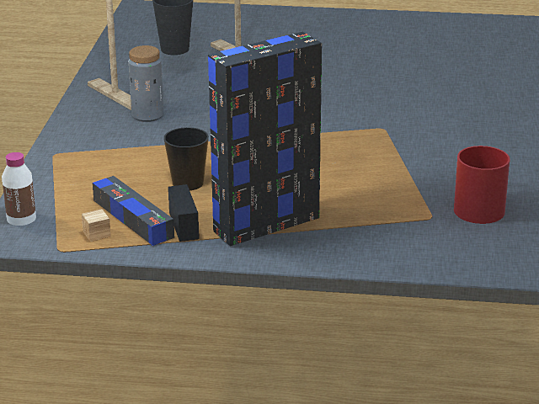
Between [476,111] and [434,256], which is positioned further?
[476,111]

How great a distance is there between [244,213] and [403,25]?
1.027 metres

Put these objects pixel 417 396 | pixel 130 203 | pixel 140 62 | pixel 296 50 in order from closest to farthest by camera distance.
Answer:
pixel 296 50
pixel 130 203
pixel 140 62
pixel 417 396

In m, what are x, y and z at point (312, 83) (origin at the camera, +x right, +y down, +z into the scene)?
(0.070, -0.192, 2.175)

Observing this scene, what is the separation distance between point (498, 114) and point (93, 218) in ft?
2.917

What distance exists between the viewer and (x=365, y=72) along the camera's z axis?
2.850 meters

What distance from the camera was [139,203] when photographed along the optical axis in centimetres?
228.1

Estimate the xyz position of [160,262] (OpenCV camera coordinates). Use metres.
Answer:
(-0.178, 0.098, 2.190)

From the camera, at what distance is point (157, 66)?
2599 mm

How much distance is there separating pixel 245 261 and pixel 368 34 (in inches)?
39.69

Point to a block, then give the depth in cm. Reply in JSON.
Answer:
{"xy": [184, 212], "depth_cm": 222.1}

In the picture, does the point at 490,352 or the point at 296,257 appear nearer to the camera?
the point at 296,257

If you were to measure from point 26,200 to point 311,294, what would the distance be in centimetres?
128.3

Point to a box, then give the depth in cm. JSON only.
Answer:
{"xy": [133, 210], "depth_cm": 225.8}

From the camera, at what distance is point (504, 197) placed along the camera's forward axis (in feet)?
7.507

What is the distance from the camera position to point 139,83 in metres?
2.603

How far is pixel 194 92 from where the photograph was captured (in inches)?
109.01

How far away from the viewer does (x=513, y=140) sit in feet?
8.418

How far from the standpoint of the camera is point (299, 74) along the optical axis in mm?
2152
